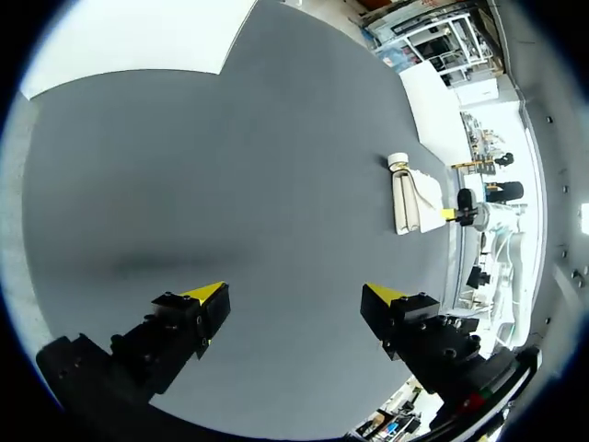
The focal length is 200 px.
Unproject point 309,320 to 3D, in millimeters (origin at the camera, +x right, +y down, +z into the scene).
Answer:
(23, 150, 260)

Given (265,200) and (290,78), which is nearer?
(265,200)

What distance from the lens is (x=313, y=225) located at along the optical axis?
0.266 m

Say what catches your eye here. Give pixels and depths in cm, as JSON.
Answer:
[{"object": "bag", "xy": [405, 197], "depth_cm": 35.9}]

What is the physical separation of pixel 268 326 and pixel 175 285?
12.8 cm

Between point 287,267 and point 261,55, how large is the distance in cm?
32.3

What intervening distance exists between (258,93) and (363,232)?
27.5 cm

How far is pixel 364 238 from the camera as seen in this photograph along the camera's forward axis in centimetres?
32.4

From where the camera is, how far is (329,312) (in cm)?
28.0

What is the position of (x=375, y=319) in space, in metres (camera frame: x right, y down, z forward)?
(0.043, 0.053, 0.087)

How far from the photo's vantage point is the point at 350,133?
315 millimetres

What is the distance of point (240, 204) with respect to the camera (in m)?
0.214

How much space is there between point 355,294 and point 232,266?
8.63 inches

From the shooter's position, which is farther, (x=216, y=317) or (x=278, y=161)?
(x=278, y=161)

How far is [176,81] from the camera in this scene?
0.163m

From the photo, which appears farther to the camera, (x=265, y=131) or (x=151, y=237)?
(x=265, y=131)

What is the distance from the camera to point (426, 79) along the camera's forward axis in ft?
1.401

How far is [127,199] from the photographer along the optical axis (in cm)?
14.6
